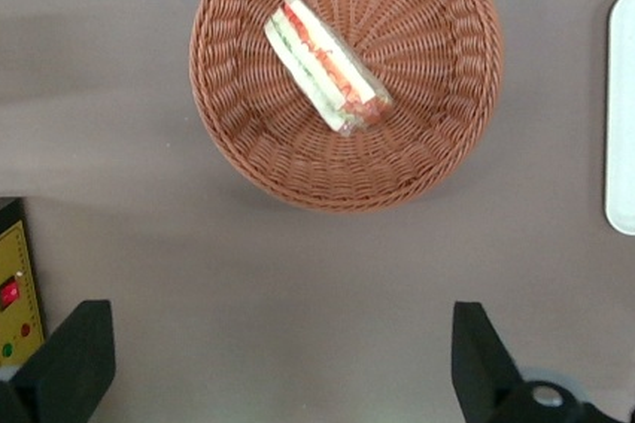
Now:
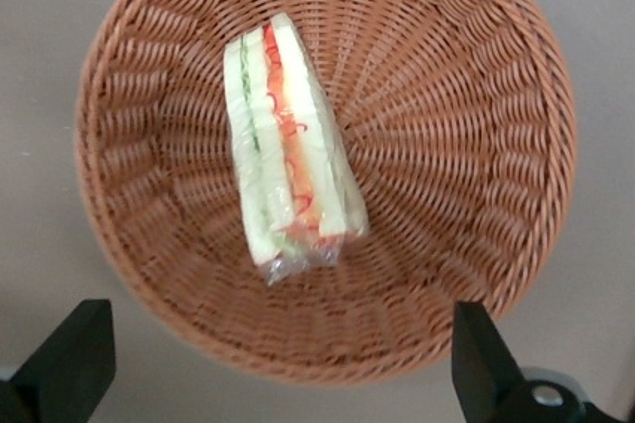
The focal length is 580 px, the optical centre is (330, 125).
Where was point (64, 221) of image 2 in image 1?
[208, 176]
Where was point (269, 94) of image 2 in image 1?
[302, 42]
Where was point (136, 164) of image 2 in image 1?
[240, 120]
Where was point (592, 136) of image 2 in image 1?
out of view
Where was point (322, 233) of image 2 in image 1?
[364, 101]
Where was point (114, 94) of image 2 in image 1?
[212, 82]
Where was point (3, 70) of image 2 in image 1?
[134, 100]
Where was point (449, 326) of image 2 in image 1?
[462, 136]
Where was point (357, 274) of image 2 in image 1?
[397, 133]
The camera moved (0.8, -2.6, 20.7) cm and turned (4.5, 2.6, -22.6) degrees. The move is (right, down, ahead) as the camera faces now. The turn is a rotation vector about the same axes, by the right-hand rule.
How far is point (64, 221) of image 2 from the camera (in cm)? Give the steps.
Same point in image 1: (208, 176)
Lens distortion: small
With the camera's turn undone = (208, 176) rotated by (-4.5, -2.6, 22.6) degrees = (161, 165)
Shift in x = 161 - 64 = 97 px
Pixels from centre = 161 - 330 = -169 px
Depth = (focal length * move right - pixels from centre * move ahead) / shift = (580 * 0.8 - (-169) * 20.7) / 97 = (464 - (-3498.3)) / 97 = 3962.3 / 97 = 40.8 cm
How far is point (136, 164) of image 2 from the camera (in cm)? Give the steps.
Same point in image 1: (240, 120)
Lens distortion: small
With the camera's turn undone = (240, 120) rotated by (-4.5, -2.6, 22.6) degrees = (214, 125)
Shift in x = 214 - 136 = 78 px
Pixels from centre = 214 - 330 = -116 px
Depth = (focal length * move right - pixels from centre * move ahead) / shift = (580 * 0.8 - (-116) * 20.7) / 78 = (464 - (-2401.2)) / 78 = 2865.2 / 78 = 36.7 cm
